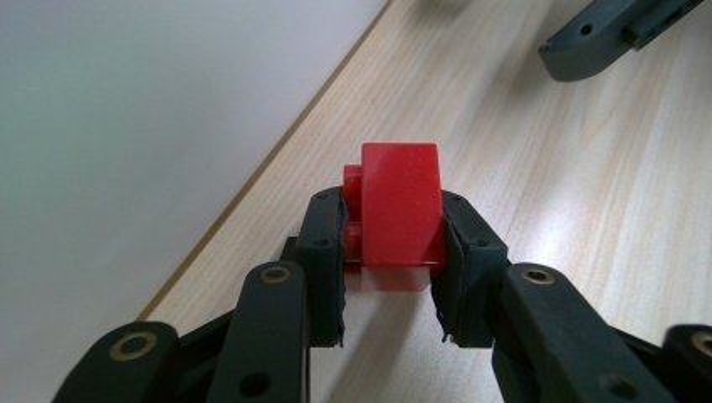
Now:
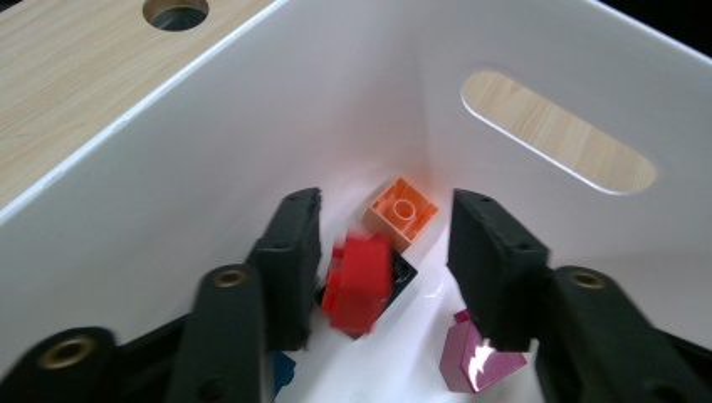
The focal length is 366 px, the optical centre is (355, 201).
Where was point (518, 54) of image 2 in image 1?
out of view
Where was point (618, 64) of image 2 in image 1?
out of view
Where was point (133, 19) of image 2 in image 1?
out of view
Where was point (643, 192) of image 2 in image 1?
out of view
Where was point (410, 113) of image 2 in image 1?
out of view
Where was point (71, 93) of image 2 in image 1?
out of view
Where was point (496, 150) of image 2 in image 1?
out of view
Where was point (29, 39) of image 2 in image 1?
out of view
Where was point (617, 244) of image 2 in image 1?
out of view
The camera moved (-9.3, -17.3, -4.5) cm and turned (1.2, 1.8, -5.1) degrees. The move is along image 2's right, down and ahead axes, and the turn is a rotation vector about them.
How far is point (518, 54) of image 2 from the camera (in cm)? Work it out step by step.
In image 1: out of view, so can't triangulate
Depth by eye ≈ 13.5 cm
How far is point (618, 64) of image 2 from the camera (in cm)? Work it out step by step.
In image 1: out of view, so can't triangulate
Depth by eye ≈ 11.9 cm
